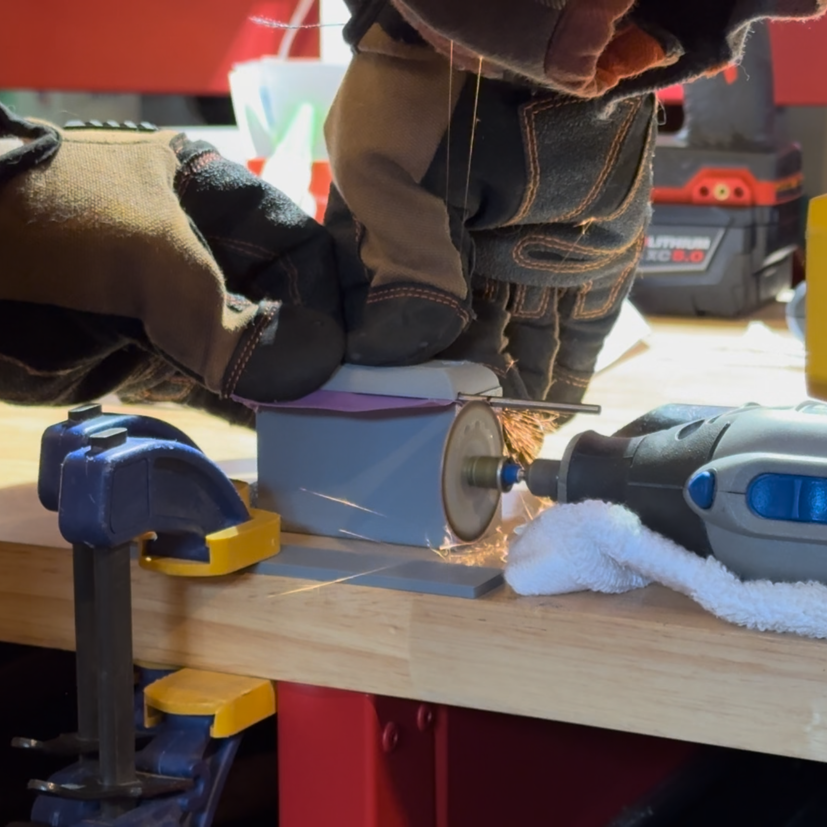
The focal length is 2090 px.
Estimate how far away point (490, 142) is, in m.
0.621
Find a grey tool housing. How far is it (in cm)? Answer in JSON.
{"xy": [802, 497], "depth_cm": 53.1}
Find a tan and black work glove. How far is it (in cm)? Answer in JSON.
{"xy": [76, 248], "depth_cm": 62.7}
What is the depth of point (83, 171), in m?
0.639
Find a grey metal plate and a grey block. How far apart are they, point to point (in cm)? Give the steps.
Grey metal plate: pixel (383, 569), depth ~ 58.4 cm
Grey block: pixel (384, 459), depth ~ 61.4 cm
Difference in the image plane ~ 3.0 cm
Depth difference = 61.4 - 58.4 = 3.0 cm
Straight-line distance = sqrt(difference in the image plane**2 + depth difference**2) = sqrt(3.0**2 + 3.0**2) = 4.2 cm
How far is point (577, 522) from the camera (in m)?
0.561
